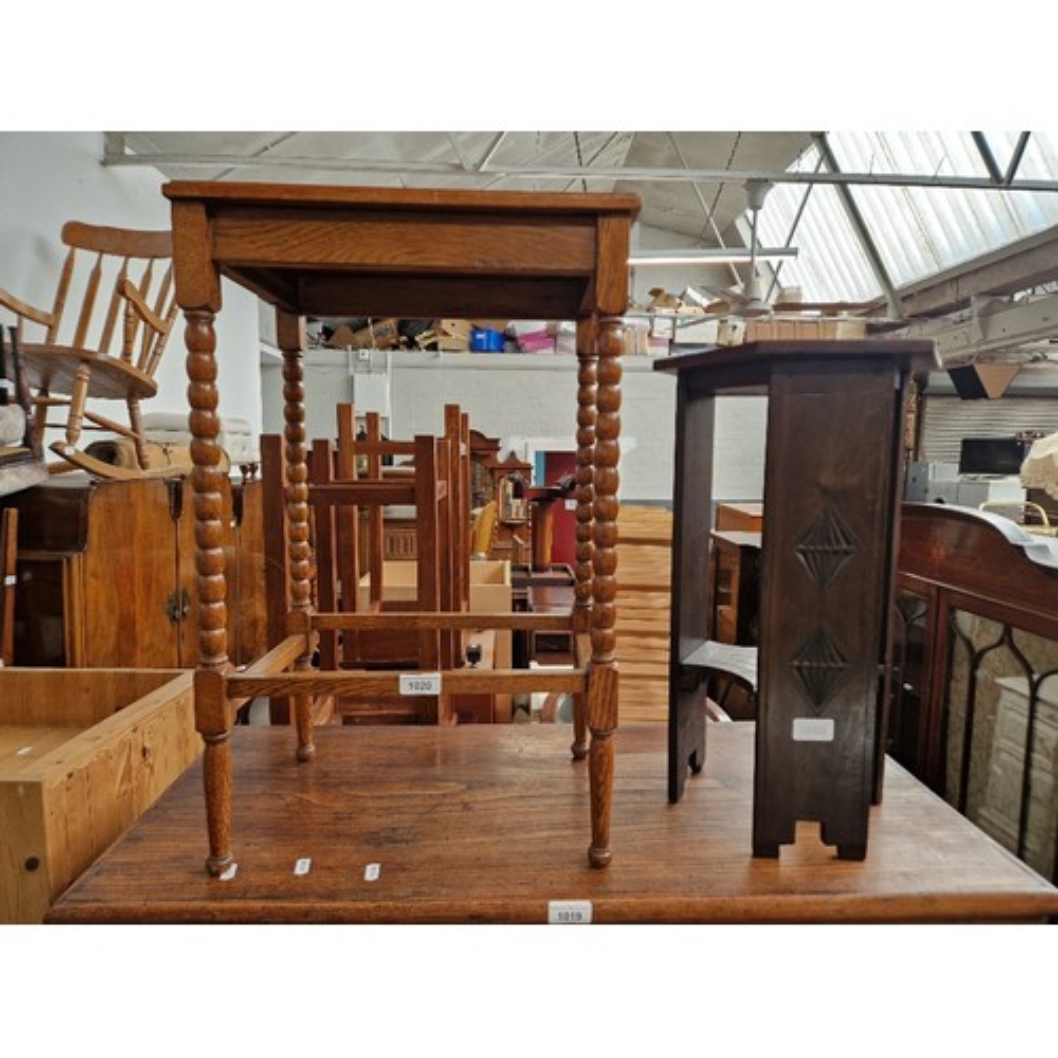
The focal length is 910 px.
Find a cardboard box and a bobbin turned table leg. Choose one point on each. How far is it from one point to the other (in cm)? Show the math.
Cardboard box: pixel (479, 585), depth: about 191.8 cm
Bobbin turned table leg: pixel (210, 580), depth: about 96.4 cm
Difference across the image: about 24.1 cm
Depth difference = 191.8 - 96.4 = 95.4 cm
Total distance = sqrt(difference across the image^2 + depth difference^2) = sqrt(24.1^2 + 95.4^2) = 98.4 cm
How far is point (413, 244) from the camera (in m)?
0.928
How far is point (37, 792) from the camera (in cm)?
97.4
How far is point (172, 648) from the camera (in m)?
1.724
